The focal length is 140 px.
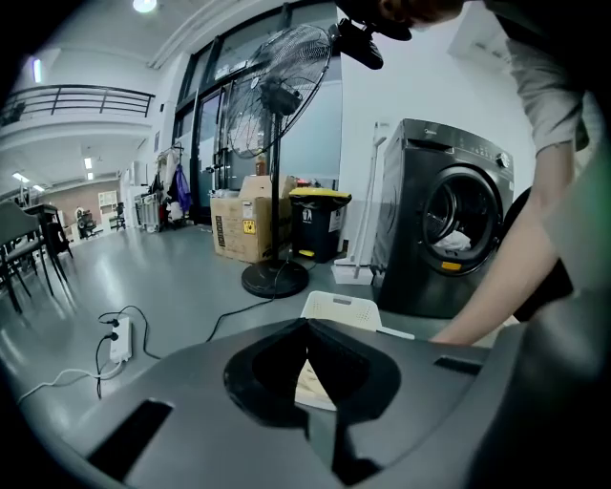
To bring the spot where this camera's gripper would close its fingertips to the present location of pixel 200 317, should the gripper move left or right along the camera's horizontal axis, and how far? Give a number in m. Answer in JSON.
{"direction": "left", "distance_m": 0.463}

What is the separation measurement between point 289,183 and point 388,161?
0.88m

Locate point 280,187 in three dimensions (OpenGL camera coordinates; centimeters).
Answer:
(-21.5, 51.4, -122.8)

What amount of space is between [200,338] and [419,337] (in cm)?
88.1

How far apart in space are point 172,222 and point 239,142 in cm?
182.0

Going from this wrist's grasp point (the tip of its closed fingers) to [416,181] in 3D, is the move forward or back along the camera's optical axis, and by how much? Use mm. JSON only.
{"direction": "forward", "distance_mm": 323}

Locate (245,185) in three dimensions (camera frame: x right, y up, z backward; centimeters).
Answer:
(-59.0, 60.0, -133.7)

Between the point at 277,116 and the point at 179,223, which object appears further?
the point at 179,223

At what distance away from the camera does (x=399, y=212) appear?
496 mm

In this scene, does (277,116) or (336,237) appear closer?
(277,116)

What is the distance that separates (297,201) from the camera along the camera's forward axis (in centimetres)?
106.1

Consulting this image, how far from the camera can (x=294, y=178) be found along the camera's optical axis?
1.41m

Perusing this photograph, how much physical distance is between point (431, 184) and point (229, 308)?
1000mm

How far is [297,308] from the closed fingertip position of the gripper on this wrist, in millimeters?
597

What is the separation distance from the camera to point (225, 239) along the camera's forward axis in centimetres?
106.8

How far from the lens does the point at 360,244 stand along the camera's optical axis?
82.9 centimetres

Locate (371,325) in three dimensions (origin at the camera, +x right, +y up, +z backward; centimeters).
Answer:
(23.0, -27.4, -42.9)

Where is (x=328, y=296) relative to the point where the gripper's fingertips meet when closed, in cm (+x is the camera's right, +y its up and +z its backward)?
(8.8, -14.7, -42.9)

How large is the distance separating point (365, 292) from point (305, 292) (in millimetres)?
345

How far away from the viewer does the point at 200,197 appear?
233.2 cm

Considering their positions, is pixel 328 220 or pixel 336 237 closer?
pixel 328 220

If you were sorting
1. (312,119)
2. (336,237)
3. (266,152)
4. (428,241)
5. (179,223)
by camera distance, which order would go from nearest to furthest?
(428,241) < (336,237) < (312,119) < (266,152) < (179,223)

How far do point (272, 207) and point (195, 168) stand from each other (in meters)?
2.71

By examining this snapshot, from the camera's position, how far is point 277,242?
830mm

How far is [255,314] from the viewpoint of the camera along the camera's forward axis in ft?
1.92

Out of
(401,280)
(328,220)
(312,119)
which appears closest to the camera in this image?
(401,280)

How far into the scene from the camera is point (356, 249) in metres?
0.88
